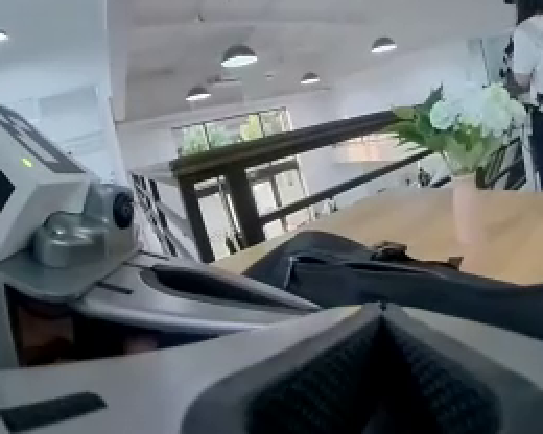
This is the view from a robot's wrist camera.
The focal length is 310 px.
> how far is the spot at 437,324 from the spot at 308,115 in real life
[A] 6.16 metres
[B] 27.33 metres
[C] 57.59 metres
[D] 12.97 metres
A
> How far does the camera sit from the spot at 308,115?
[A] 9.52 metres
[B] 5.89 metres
B
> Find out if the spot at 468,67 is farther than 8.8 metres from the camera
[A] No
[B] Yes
A
